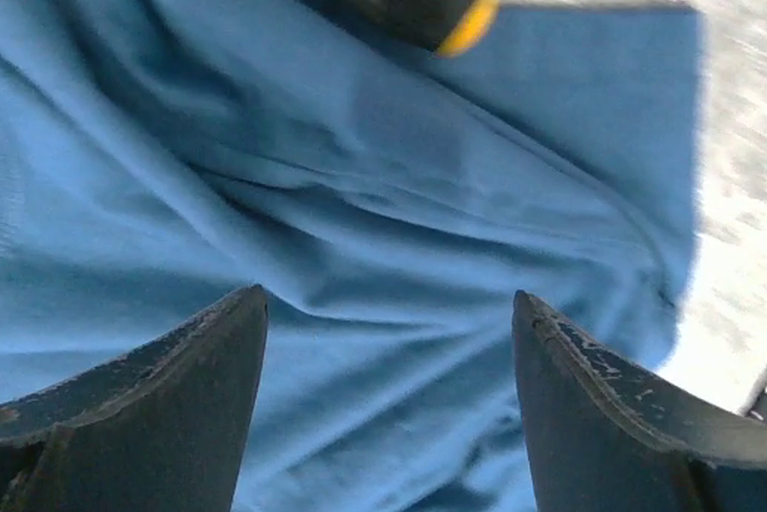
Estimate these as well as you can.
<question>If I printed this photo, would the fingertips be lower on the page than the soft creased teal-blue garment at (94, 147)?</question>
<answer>yes</answer>
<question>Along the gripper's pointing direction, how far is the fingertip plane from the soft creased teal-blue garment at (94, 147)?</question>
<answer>5.3cm</answer>
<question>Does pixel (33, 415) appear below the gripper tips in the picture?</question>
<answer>yes</answer>
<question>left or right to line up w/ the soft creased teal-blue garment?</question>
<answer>left</answer>
